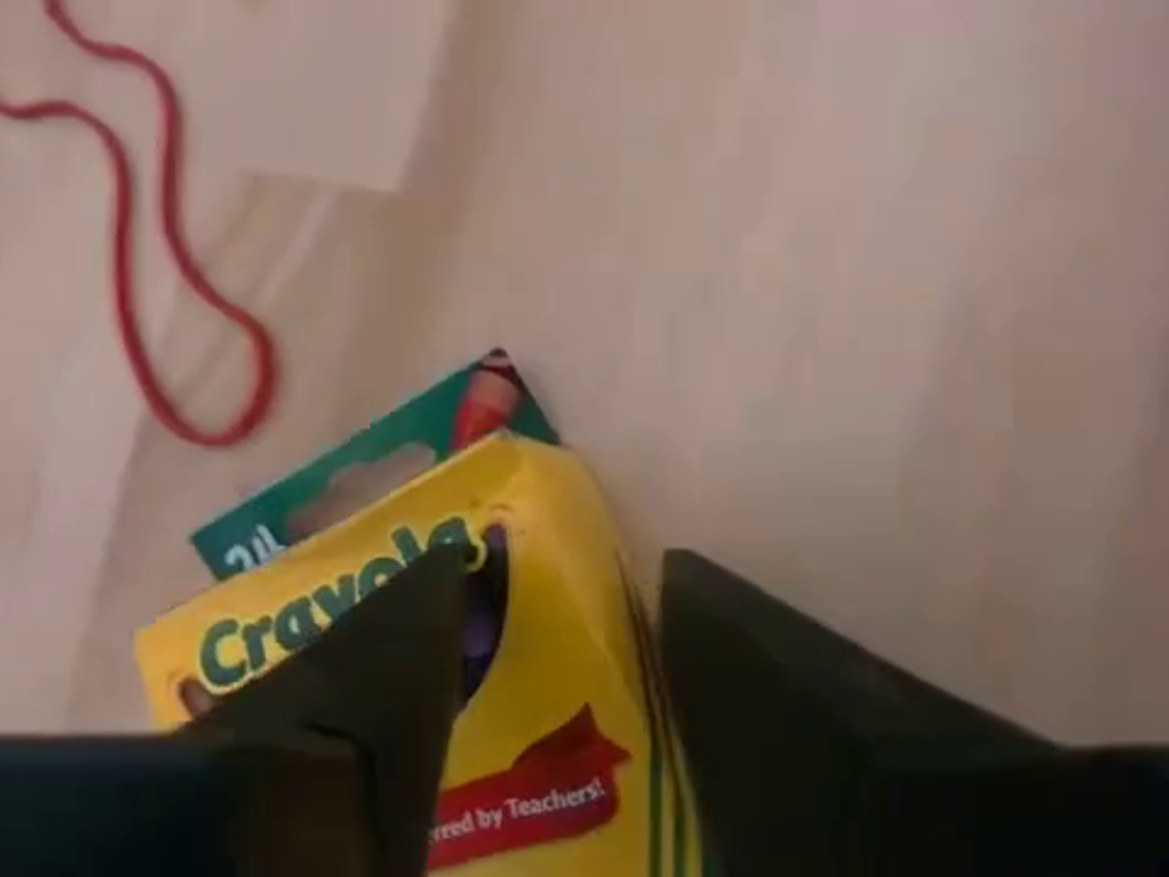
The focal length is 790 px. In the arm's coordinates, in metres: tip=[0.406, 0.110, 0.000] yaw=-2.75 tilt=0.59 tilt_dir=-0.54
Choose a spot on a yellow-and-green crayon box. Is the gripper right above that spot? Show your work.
Yellow-and-green crayon box: pixel (563, 802)
Where the gripper would land: (575, 577)
Offset right in the picture ≈ 0.002 m
Offset up in the picture ≈ -0.027 m
Picture right, in the arm's axes = (cos(yaw), sin(yaw)) = (cos(-2.75), sin(-2.75)) = (-0.924, -0.382)
Picture up, in the arm's axes = (-sin(yaw), cos(yaw)) = (0.382, -0.924)
Move = offset right × picture right + offset up × picture up = 0.002 × (-0.924, -0.382) + (-0.027) × (0.382, -0.924) = (-0.012, 0.024) m
Goal = tip + move = (0.406, 0.110) + (-0.012, 0.024) = (0.394, 0.134) m
Distance to move = √((-0.012)² + 0.024²) = 0.027 m
Lined up (within 0.02 m)? 0.027 ≥ 0.02, so no
